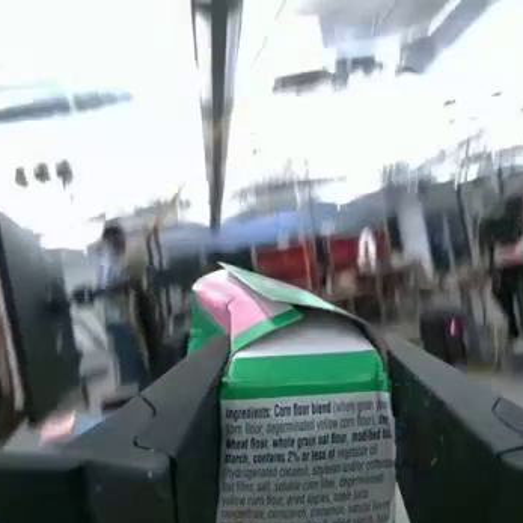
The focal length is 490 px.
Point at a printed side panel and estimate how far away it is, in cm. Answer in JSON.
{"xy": [303, 439], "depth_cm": 8.6}
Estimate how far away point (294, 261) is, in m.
5.007
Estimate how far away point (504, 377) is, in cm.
388.0
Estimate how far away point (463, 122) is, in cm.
467.7
